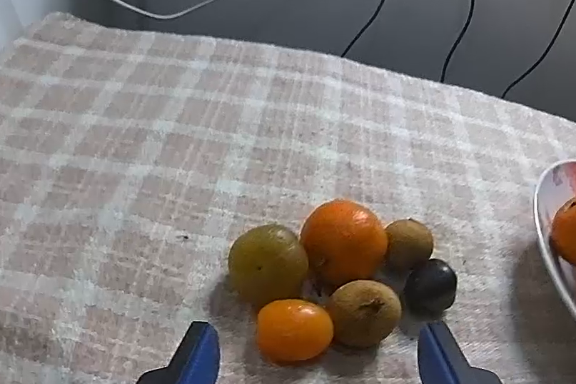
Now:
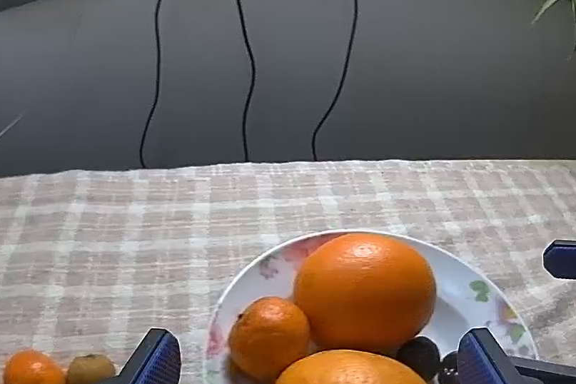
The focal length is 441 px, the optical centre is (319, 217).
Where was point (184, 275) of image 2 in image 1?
[461, 170]
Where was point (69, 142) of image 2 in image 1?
[263, 35]
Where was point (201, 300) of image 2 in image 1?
[482, 195]
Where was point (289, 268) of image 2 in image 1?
[568, 181]
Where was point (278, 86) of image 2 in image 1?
[487, 36]
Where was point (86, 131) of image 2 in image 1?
[287, 29]
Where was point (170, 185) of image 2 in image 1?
[421, 90]
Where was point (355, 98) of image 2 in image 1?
[546, 67]
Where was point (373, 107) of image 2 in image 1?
[557, 80]
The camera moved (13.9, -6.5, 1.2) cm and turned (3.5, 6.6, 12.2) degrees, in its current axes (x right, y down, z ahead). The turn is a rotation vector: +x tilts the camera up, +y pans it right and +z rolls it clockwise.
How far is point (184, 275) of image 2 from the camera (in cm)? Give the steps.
Match in image 1: (461, 170)
Lens distortion: too large to triangulate
Depth ≈ 27.1 cm
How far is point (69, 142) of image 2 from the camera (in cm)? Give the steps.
Match in image 1: (263, 35)
Lens distortion: too large to triangulate
Depth ≈ 45.5 cm
